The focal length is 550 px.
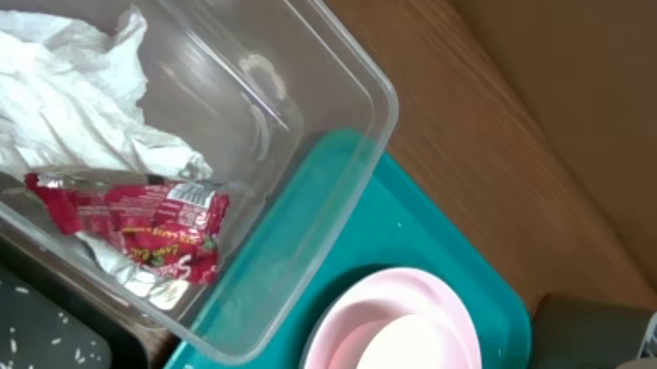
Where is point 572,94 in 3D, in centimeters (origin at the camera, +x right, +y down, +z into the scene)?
(22.8, -8.3, 54.5)

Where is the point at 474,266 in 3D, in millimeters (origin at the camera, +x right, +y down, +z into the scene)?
(128, 73, 500)

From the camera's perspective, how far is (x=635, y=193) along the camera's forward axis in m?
0.594

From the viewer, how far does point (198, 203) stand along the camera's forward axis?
1.037 ft

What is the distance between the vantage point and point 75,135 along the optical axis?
0.901ft

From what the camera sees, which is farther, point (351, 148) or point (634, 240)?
point (634, 240)

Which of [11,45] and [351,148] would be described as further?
[351,148]

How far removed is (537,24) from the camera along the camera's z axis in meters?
0.511

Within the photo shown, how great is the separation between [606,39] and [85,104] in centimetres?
41.8

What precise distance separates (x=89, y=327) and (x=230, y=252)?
99 mm

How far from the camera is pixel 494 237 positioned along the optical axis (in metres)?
0.537

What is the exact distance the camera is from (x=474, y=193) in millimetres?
524

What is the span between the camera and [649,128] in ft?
1.731

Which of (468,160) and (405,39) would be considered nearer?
(405,39)

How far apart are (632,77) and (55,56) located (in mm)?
456

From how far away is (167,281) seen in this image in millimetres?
315

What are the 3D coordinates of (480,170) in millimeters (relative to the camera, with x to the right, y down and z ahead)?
(141, -12, 533)

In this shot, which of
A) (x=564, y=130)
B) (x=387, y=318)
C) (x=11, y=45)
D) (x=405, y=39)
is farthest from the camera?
(x=564, y=130)

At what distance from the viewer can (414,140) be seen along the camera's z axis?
48.5cm

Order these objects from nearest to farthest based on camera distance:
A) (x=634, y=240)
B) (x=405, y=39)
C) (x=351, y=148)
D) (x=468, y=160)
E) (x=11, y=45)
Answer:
(x=11, y=45) < (x=351, y=148) < (x=405, y=39) < (x=468, y=160) < (x=634, y=240)

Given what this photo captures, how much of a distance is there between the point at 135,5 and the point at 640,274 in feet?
2.107

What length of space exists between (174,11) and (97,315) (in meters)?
0.198

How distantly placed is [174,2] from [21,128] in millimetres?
140
